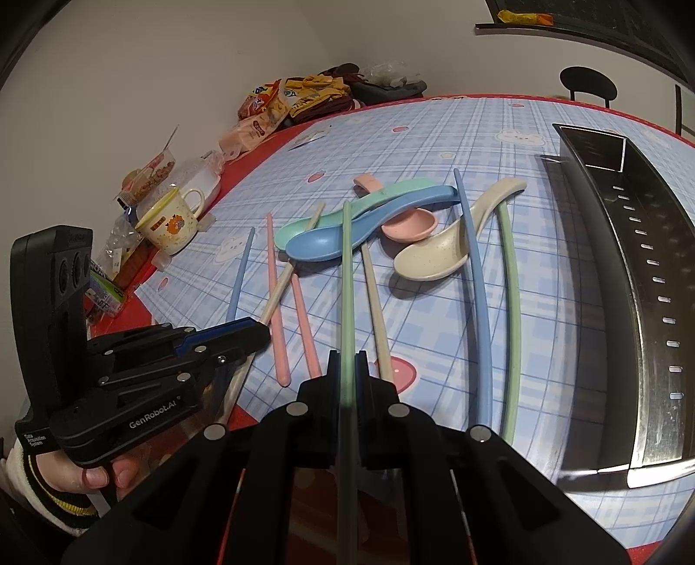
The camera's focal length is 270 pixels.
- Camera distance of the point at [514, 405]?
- ~9.5 centimetres
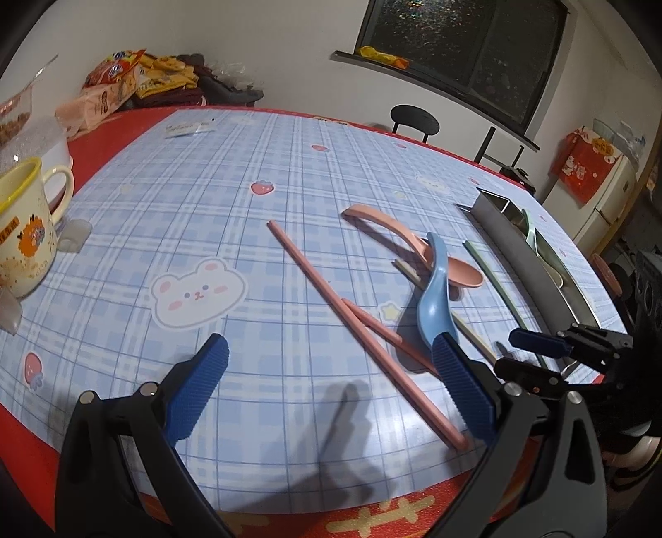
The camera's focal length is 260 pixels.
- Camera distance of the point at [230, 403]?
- ~11.2 centimetres
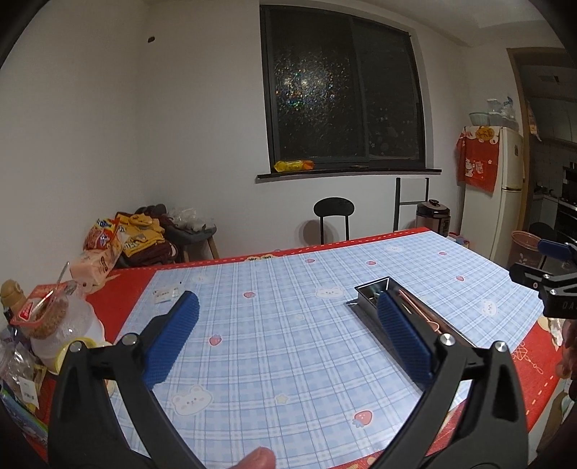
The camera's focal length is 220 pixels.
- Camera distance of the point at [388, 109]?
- ~149.8 centimetres
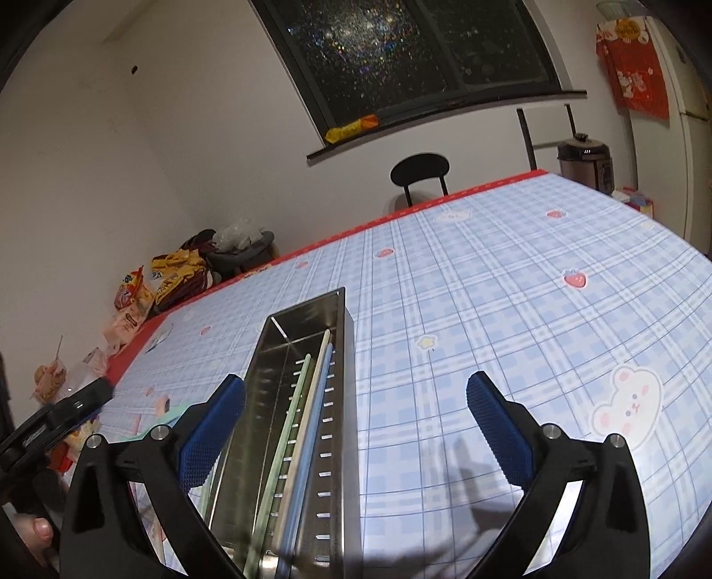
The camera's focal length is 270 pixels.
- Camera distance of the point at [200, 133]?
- ~105.9 centimetres
